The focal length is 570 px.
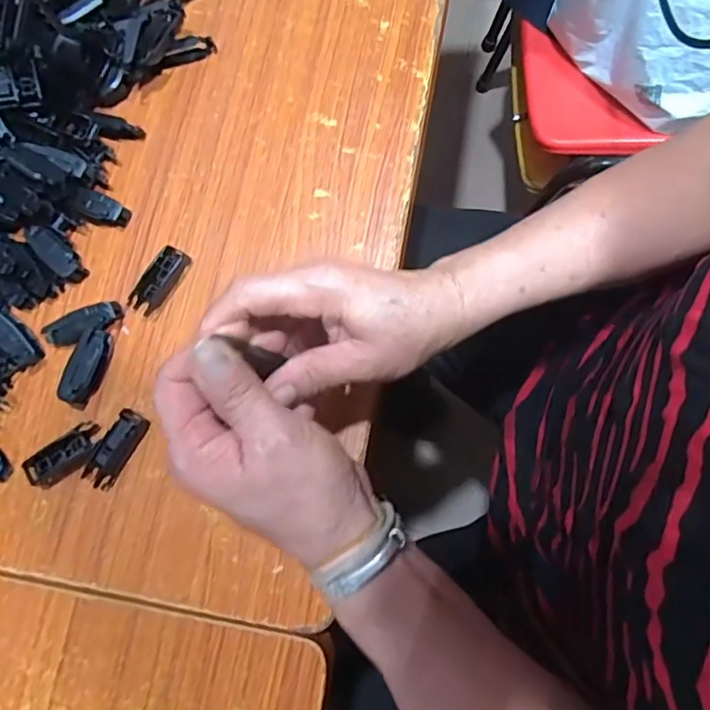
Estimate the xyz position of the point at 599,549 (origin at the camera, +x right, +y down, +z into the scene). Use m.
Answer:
(0.139, 0.108, 0.325)

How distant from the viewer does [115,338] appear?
0.407 metres

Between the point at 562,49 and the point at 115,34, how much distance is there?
0.445m

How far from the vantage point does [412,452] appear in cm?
95.0

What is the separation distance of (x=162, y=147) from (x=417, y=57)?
20.1cm

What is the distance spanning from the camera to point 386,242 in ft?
1.274

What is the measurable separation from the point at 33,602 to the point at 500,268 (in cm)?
34.8

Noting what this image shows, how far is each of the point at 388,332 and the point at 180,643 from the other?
0.764 feet

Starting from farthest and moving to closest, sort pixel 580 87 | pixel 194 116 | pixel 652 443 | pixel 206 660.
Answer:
pixel 580 87 > pixel 194 116 > pixel 206 660 > pixel 652 443

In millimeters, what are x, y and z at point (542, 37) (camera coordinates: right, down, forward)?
(210, -355, 581)

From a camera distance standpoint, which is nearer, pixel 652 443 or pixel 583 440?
pixel 652 443

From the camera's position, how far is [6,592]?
1.280ft

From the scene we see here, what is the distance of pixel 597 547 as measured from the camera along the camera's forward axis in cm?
32.8

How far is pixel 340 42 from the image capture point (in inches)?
16.23

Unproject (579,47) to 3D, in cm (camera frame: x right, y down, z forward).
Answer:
(23.9, -32.7, 55.0)

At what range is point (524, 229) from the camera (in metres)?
0.324

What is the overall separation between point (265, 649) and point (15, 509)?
0.183 metres

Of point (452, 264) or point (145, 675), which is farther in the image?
point (145, 675)

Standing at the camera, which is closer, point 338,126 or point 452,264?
point 452,264

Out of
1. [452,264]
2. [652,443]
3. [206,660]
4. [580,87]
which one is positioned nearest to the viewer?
[652,443]

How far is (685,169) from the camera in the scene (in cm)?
31.9

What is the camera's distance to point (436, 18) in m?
0.404

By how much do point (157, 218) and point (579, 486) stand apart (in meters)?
0.344
